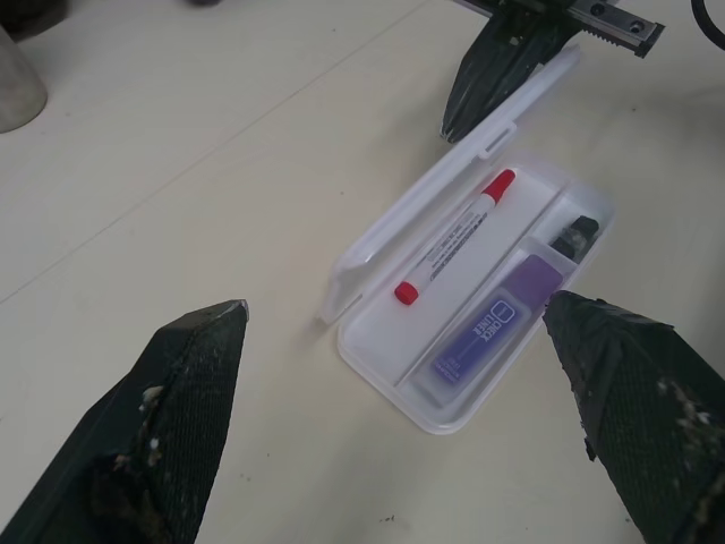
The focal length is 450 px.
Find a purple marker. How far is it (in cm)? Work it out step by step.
Pixel: (532, 282)
Endpoints: (429, 392), (549, 265)
Span in pixels = √((549 − 429)² + (392 − 265)²) = 175 px
True span ≈ 10.5 cm
Depth = focal length × true span / span in pixels = 450 × 10.5 / 175 = 27.0 cm
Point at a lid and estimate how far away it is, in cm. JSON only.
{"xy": [492, 138], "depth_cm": 20.4}
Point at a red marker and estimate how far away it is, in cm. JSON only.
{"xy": [426, 271], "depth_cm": 27.2}
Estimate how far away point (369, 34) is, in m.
0.396
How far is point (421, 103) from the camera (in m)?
0.353
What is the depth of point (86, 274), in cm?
28.2
